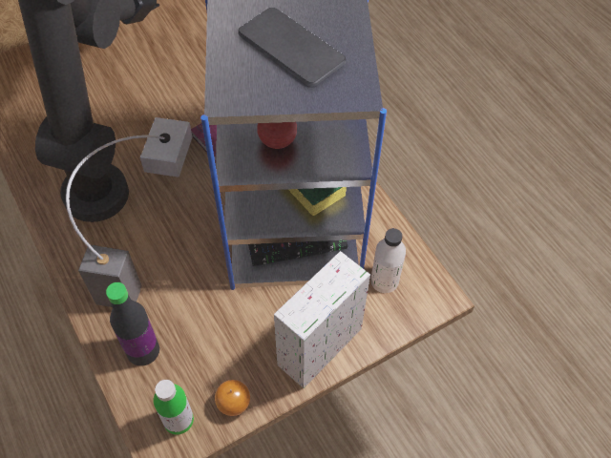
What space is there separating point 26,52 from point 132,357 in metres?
0.859

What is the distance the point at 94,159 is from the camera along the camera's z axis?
4.426 ft

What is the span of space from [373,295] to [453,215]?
1.194 m

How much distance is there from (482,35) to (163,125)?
1.845 m

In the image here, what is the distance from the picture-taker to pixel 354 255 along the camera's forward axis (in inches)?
56.24

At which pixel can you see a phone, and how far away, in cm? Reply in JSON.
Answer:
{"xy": [292, 47], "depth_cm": 105.5}

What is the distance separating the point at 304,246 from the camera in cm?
142.3

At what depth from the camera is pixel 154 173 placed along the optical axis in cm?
154.8

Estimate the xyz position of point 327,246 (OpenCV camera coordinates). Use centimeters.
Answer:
(4.3, 3.4, 142.3)

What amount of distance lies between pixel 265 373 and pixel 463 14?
2.202 meters

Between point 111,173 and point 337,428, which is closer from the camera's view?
point 111,173

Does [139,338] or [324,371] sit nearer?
[139,338]

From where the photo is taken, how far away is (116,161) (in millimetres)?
1568

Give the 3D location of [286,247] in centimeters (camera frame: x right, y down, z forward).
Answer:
(-3.6, 3.6, 142.2)

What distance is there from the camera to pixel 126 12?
1421 millimetres

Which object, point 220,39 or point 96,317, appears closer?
point 220,39

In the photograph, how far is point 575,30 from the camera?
3.008 meters

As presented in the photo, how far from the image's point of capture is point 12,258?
242.1 cm
